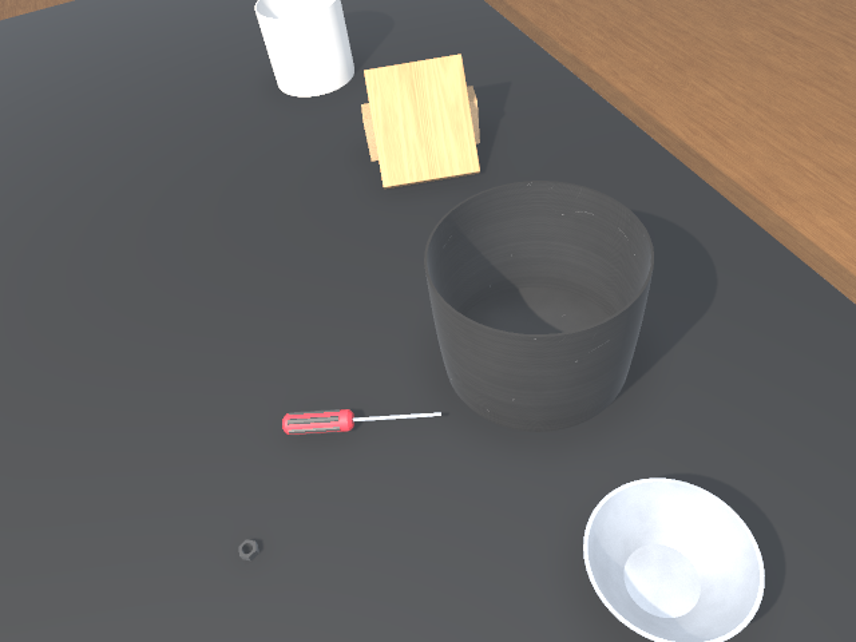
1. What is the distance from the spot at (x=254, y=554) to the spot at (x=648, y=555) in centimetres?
28 centimetres
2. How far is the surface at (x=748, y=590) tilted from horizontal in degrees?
63°
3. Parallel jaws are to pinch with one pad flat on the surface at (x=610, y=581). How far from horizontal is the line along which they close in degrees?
36°
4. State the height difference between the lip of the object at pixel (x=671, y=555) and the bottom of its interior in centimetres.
4 centimetres
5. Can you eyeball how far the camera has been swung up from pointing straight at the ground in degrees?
42°
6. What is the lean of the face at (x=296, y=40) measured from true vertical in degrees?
0°
